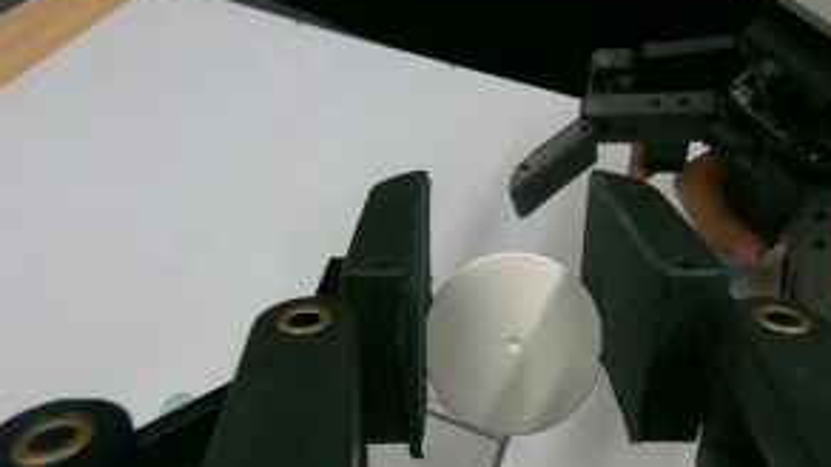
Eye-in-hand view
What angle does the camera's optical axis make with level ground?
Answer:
about 50 degrees
